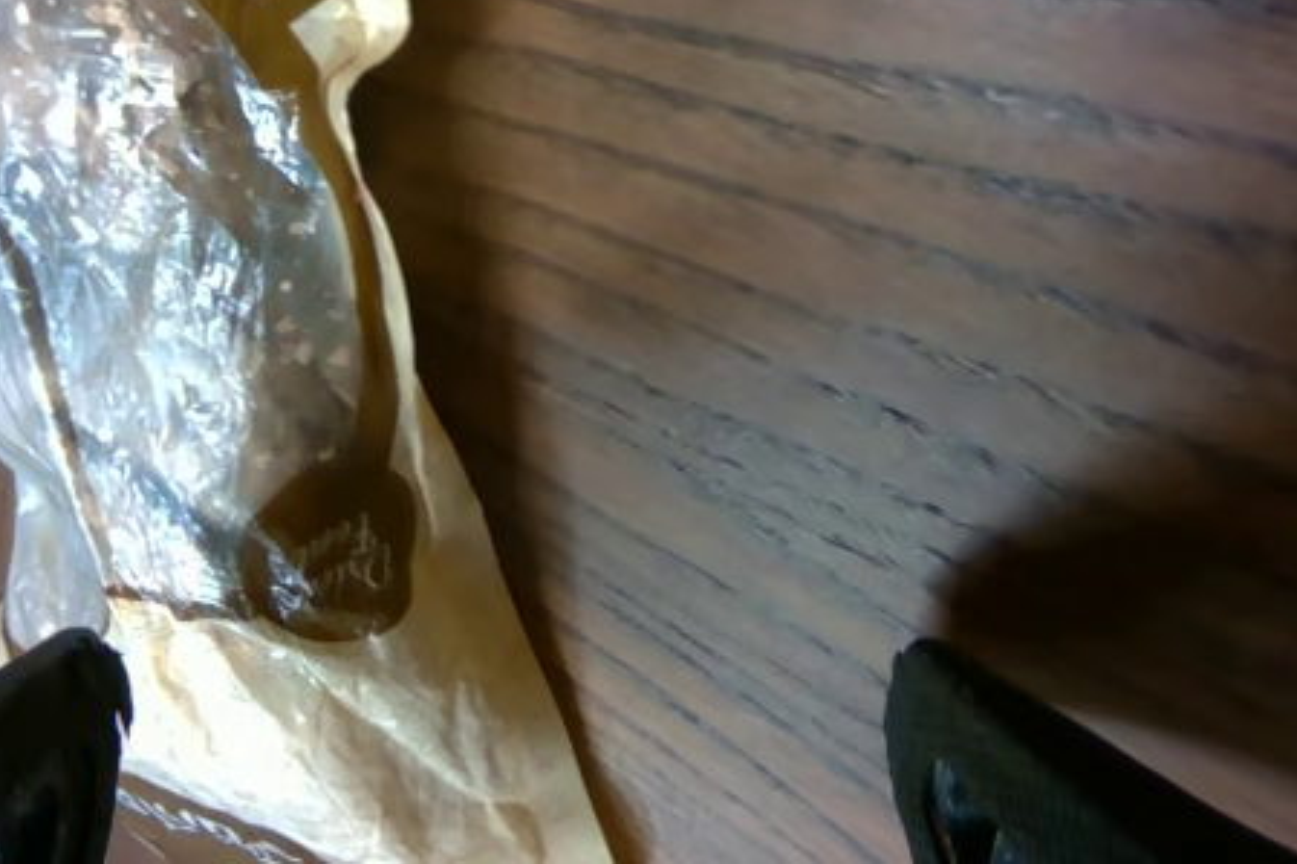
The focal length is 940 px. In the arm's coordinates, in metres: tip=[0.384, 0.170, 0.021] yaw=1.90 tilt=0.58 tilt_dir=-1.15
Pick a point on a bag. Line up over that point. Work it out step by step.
Bag: pixel (36, 27)
Going straight down, the gripper lands at: (653, 531)
Error right in the image: about -0.056 m
Error up in the image: about 0.060 m
Image right, in the arm's axes = (cos(yaw), sin(yaw)) = (cos(1.90), sin(1.90)) = (-0.323, 0.946)
Image up, in the arm's axes = (-sin(yaw), cos(yaw)) = (-0.946, -0.323)
Move = error right * image right + error up * image up = -0.056 * (-0.323, 0.946) + 0.060 * (-0.946, -0.323) = (-0.039, -0.072) m
Target = tip + move = (0.384, 0.170) + (-0.039, -0.072) = (0.345, 0.098) m
Length of the move = sqrt((-0.039)^2 + (-0.072)^2) = 0.082 m
Lined up to begin with (within 0.02 m)? 0.082 >= 0.02, so no
